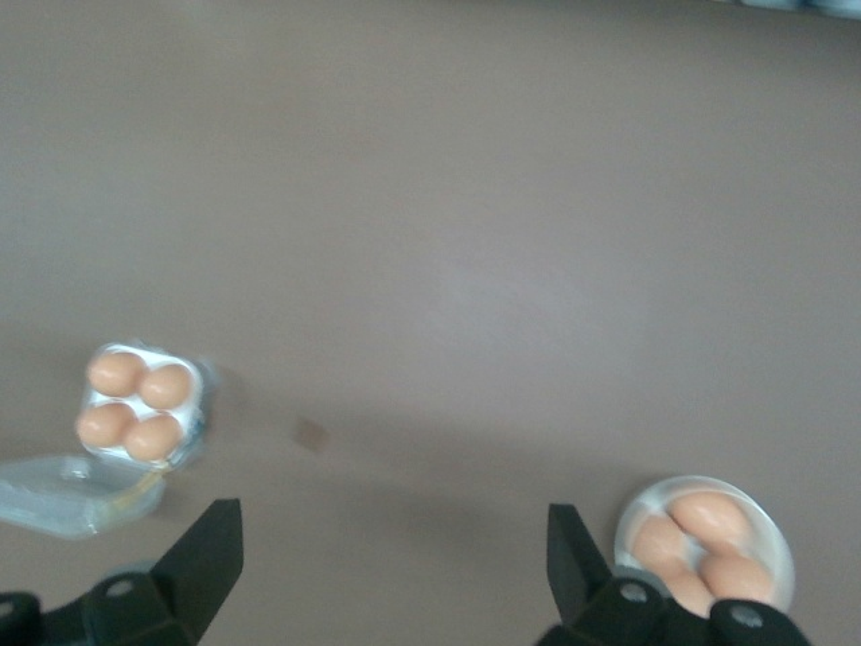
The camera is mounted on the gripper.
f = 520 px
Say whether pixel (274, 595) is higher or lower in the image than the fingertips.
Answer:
lower
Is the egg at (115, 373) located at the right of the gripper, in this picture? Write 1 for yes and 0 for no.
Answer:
0
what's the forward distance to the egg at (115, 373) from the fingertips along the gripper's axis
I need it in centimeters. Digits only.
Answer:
28.0
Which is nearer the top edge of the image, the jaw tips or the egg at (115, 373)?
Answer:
the egg at (115, 373)
